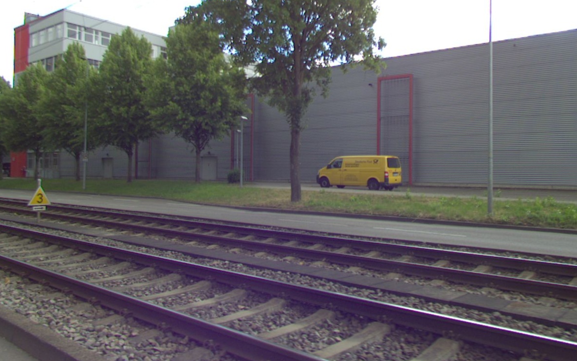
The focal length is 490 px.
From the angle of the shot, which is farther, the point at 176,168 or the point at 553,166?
the point at 176,168

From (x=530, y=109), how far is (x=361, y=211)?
53.6 feet

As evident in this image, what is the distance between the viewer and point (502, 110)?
2979cm

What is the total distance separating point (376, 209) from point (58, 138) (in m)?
38.6

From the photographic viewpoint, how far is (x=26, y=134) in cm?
5345

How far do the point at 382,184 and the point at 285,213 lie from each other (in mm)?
7840

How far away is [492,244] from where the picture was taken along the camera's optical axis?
421 inches

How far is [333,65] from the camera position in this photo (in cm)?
2356

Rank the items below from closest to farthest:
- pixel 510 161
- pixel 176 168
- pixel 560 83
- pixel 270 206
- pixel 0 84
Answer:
pixel 270 206 → pixel 560 83 → pixel 510 161 → pixel 176 168 → pixel 0 84

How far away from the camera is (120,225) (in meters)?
14.7

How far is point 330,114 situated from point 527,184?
50.0ft

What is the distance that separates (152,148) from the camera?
5263 centimetres

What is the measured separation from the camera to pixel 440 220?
1610cm

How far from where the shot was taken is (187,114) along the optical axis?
3599 cm

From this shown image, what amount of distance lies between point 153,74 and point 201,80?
17.4 ft

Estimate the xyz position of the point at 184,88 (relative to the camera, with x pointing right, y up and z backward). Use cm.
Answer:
(-762, 660, -3584)

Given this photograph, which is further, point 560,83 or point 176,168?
point 176,168

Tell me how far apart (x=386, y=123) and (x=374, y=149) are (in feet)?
6.70

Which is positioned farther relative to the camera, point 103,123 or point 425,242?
point 103,123

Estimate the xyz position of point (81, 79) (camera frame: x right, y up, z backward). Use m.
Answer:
(-20.51, 9.79, -48.86)

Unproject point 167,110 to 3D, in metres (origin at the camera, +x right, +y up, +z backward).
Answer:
(-8.32, 4.73, -33.90)

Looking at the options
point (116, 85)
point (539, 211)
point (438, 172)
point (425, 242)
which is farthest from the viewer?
point (116, 85)

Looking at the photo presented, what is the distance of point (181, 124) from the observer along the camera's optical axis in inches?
1385
